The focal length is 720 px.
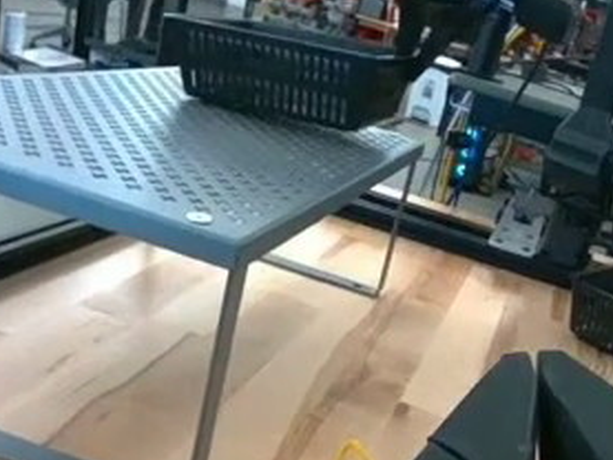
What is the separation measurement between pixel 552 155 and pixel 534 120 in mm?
419

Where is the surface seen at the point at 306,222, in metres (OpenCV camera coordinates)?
(0.001, -0.004, 0.348)

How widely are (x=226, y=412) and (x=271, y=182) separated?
13.7 centimetres

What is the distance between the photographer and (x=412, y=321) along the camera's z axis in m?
0.57

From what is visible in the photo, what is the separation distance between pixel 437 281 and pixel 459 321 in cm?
8.0

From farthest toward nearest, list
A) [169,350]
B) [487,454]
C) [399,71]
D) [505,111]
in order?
[505,111] > [399,71] > [169,350] > [487,454]

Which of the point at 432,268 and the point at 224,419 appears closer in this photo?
the point at 224,419

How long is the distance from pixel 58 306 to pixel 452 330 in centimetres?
28.1

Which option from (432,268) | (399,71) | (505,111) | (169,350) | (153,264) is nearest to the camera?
(169,350)

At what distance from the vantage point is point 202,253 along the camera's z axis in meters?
0.29

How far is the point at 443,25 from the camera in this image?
497 mm

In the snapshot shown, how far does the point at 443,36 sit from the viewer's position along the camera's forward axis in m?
0.50

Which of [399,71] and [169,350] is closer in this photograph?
[169,350]

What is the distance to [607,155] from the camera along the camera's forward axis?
671mm

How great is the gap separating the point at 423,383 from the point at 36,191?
10.94 inches

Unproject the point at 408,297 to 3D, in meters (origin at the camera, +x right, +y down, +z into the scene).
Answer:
(0.088, 0.058, 0.616)

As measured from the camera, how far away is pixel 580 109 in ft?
2.23

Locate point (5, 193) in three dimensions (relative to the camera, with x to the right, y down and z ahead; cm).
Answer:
(-11.6, -1.4, 31.8)

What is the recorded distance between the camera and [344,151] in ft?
1.55

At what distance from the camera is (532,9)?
0.47 meters

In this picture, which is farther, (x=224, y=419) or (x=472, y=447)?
(x=224, y=419)

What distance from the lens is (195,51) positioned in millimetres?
512

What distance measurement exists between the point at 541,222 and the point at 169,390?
48.0cm
